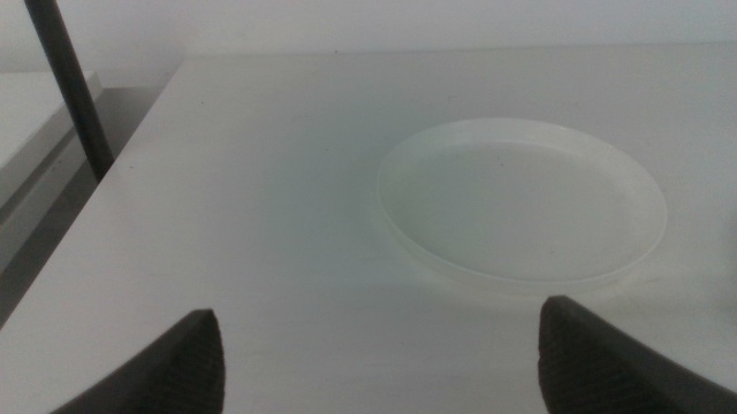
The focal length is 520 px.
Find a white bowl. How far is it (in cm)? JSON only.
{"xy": [524, 201], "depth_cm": 37.1}
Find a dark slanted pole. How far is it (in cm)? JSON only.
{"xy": [69, 86], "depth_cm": 38.4}
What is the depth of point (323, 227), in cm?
35.7
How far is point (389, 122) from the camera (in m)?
0.475
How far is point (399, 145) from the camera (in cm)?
41.5
